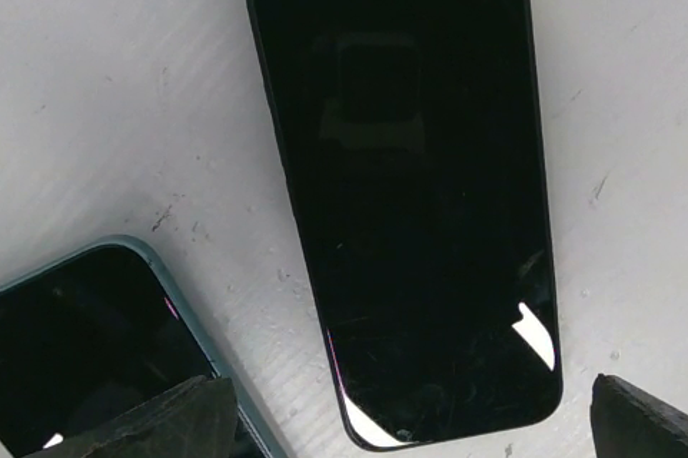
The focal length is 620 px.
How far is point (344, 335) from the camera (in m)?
0.189
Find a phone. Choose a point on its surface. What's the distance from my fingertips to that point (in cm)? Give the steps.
Where the fingertips would meet: at (408, 388), depth ≈ 14.9 cm
Phone: at (392, 42), depth ≈ 16.5 cm
Ahead = object depth − fingertip depth = 16.5 − 14.9 = 1.6 cm
Right of the fingertips ≈ -0.4 cm
Down from the fingertips ≈ -9.0 cm
Total distance = √(ahead² + right² + down²) = √(1.6² + (-0.4)² + (-9.0)²) = 9.1 cm
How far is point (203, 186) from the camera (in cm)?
17.7
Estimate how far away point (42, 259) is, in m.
0.178
